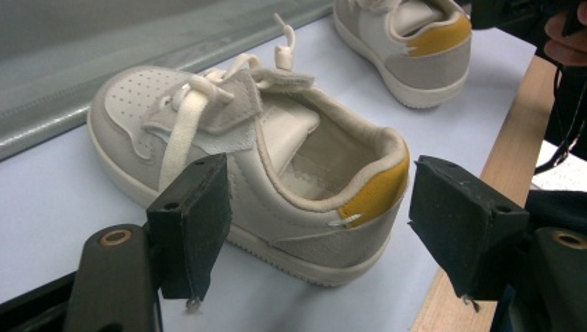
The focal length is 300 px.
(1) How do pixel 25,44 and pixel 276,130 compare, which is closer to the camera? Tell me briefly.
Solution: Pixel 276,130 is closer.
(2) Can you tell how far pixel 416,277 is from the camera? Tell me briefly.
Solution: Estimated at 15.6 cm.
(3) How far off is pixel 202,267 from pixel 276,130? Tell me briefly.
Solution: Looks like 7.2 cm.
